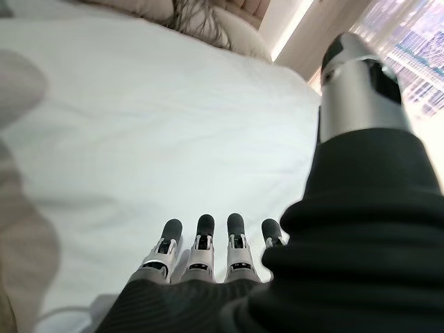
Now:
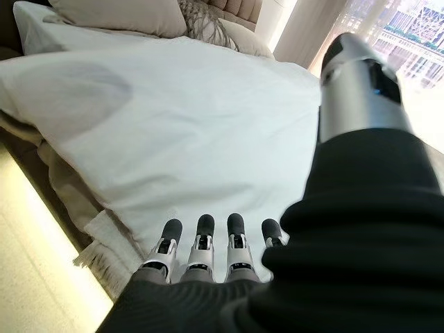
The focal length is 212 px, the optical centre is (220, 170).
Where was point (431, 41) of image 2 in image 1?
[439, 67]
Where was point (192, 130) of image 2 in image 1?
[82, 121]
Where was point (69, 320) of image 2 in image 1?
out of view
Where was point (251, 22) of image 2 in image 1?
[256, 18]
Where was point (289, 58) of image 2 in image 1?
[296, 62]
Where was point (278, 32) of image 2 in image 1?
[288, 34]
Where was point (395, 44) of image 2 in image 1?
[403, 64]
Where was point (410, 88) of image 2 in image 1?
[411, 112]
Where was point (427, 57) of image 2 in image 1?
[432, 83]
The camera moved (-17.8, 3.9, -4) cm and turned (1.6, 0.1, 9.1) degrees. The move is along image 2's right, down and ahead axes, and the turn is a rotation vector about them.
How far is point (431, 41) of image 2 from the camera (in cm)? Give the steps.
Match in image 1: (439, 67)
Lens distortion: small
With the camera's turn undone = (439, 67) rotated by (-1.6, -0.1, -9.1) degrees = (417, 42)
Parallax in x = 417 - 431 = -14 px
Pixels from centre = 417 - 220 = 197 px
Depth = (focal length * move right - pixels from centre * move ahead) / parallax = (212 * (-17.8) - 197 * (-4)) / (-14) = (-3773.6 - (-788)) / (-14) = -2985.6 / (-14) = 213.3 cm
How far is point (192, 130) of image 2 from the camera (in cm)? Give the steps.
Match in image 1: (82, 121)
Lens distortion: small
With the camera's turn undone = (82, 121) rotated by (-1.6, -0.1, -9.1) degrees = (77, 149)
Parallax in x = 77 - 192 = -115 px
Pixels from centre = 77 - 220 = -143 px
Depth = (focal length * move right - pixels from centre * move ahead) / parallax = (212 * (-17.8) - (-143) * (-4)) / (-115) = (-3773.6 - 572) / (-115) = -4345.6 / (-115) = 37.8 cm
